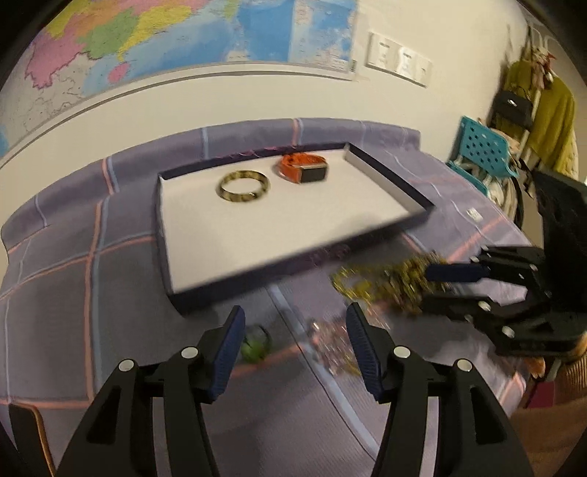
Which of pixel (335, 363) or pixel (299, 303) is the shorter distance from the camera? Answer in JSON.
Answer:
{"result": "pixel (335, 363)"}
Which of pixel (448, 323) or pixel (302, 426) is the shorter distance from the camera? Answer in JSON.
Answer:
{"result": "pixel (302, 426)"}
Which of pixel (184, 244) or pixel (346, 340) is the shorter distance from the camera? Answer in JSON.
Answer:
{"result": "pixel (346, 340)"}
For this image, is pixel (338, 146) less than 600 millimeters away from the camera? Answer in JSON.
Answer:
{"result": true}
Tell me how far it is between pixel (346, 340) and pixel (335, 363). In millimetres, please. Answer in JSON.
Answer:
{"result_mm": 20}
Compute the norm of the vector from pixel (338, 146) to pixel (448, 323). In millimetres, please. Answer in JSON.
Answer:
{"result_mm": 304}
